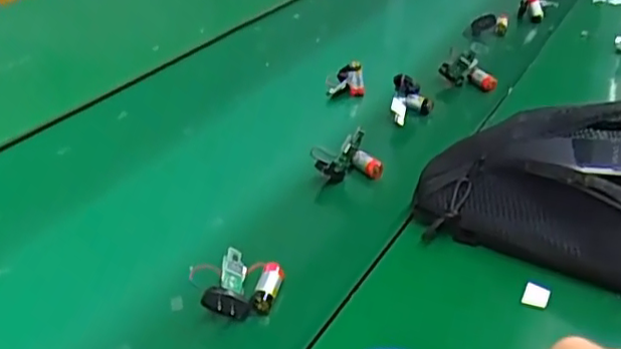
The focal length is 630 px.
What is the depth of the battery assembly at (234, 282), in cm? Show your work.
Edge pixels: (189, 268), (276, 298)
Actual size ≈ 6.4 cm
Apparent size = √((276 − 189)² + (298 − 268)²) = 92 px
Depth = focal length × actual size / apparent size = 630 × 6.4 / 92 = 43.8 cm
